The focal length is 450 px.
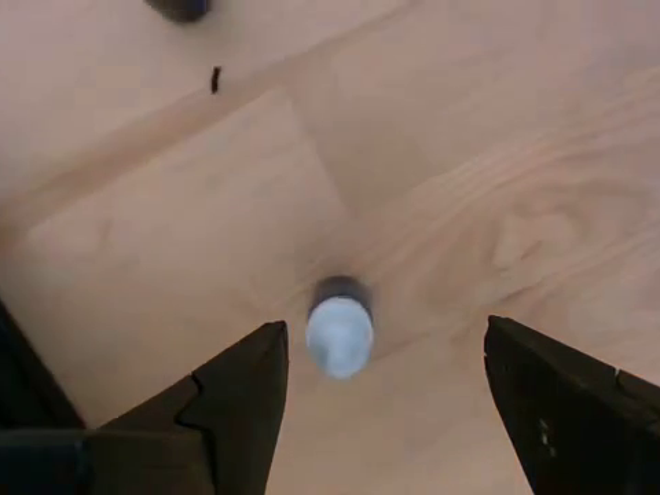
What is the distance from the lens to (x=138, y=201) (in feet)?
0.47

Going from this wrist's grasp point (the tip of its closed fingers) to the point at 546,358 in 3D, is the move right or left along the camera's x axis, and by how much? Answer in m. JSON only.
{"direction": "right", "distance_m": 0.026}

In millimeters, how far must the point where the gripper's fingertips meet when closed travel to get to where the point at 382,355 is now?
44

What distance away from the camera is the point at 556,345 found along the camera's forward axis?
0.09 meters

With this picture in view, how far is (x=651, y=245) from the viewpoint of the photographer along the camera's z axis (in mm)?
139

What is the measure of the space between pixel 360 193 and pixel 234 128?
0.04m

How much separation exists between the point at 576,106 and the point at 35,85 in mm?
165

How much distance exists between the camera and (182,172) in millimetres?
141

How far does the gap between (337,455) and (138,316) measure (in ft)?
0.28

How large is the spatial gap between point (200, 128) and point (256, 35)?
0.03 meters

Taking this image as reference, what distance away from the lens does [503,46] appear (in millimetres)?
130

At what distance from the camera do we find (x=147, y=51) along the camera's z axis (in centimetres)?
13.4

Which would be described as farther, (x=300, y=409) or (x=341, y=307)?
(x=300, y=409)

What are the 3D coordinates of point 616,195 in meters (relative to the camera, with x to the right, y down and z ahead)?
(0.090, -0.016, 0.137)

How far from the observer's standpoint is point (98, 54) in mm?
135

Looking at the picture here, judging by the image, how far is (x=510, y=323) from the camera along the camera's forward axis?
98 mm

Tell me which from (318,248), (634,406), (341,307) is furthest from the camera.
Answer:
(318,248)

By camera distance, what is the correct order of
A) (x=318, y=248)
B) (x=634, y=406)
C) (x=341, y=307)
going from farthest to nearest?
(x=318, y=248) → (x=341, y=307) → (x=634, y=406)

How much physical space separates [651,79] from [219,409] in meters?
0.15

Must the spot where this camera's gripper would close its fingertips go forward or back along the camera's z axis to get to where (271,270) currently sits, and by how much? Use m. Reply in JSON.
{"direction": "forward", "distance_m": 0.037}

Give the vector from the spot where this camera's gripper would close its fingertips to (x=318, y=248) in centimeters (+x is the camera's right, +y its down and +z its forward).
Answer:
(-1.7, -2.0, 3.4)

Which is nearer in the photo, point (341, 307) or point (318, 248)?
point (341, 307)

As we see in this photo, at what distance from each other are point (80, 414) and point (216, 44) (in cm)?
13.3

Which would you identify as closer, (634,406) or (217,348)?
(634,406)

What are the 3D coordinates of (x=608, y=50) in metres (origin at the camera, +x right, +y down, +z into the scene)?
(0.082, -0.058, 0.129)

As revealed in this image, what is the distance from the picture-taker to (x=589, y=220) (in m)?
0.14

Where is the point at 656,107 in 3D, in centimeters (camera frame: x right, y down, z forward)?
(9.9, -4.2, 13.1)
